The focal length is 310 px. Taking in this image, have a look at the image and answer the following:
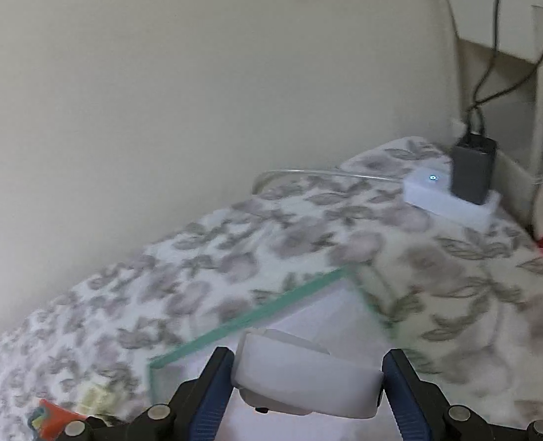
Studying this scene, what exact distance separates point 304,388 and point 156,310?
1.138 feet

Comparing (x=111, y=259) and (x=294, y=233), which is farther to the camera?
(x=111, y=259)

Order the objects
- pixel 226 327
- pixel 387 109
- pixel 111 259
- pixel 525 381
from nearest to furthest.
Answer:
pixel 525 381 < pixel 226 327 < pixel 387 109 < pixel 111 259

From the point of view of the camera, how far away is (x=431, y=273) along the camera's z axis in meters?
0.273

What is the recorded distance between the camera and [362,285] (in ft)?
0.962

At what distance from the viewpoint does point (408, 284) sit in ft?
0.900

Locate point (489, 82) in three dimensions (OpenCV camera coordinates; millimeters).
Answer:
(394, -286, 426)

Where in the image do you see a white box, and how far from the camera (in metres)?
(446,198), 0.304 metres

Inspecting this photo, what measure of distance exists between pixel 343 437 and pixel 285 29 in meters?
0.488

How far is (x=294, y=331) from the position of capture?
280 mm

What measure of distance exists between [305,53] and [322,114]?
4.08 inches

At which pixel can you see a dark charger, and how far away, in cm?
(475, 167), 25.3 cm

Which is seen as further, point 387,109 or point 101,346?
point 387,109

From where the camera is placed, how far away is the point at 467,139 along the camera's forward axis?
0.847ft

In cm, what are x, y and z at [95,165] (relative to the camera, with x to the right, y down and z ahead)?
(-29.4, -10.3, 44.5)

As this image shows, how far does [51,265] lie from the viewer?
526mm

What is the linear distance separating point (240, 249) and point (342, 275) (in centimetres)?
16.1

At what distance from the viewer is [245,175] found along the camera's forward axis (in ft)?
1.642

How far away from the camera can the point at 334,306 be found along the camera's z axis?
0.933 ft
